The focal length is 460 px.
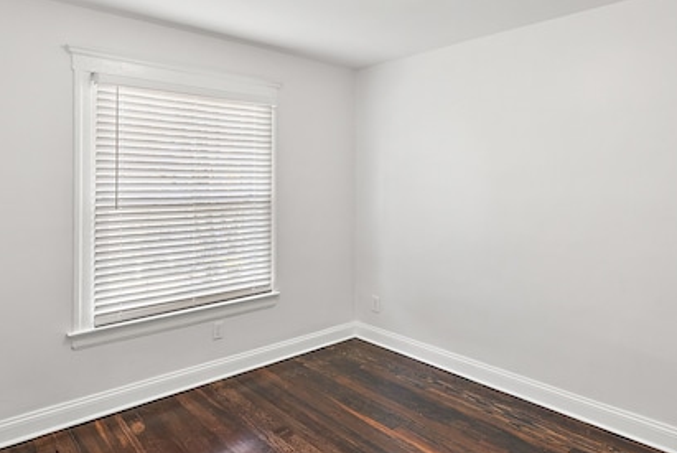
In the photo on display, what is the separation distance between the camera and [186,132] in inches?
131

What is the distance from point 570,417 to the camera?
9.46ft

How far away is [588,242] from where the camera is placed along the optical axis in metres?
2.75

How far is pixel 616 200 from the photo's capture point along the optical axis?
8.53ft

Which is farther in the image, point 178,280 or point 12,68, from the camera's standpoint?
point 178,280

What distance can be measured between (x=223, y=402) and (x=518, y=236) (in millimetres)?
2272

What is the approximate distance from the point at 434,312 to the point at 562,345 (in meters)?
1.06

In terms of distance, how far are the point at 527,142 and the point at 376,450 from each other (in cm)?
212

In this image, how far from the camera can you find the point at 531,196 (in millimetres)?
3025

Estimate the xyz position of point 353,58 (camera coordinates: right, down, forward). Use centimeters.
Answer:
(14, -145, 388)

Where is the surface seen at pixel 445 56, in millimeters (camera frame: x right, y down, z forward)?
(853, -1340, 3480)

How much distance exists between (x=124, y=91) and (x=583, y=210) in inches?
119

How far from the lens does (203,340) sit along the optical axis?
11.8 feet

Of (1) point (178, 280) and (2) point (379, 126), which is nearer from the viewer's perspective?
(1) point (178, 280)

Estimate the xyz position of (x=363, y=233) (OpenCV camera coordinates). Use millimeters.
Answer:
(254, 48, 4359)

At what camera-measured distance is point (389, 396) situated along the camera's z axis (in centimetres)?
326

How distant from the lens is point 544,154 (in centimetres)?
293

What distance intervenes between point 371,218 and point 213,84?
1766 mm

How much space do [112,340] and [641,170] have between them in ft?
11.2

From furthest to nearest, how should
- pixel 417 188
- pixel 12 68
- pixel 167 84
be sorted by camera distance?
pixel 417 188 > pixel 167 84 > pixel 12 68

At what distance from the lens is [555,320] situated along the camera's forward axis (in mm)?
2956

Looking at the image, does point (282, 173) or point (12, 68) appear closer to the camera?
point (12, 68)

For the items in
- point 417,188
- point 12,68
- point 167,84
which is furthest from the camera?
point 417,188
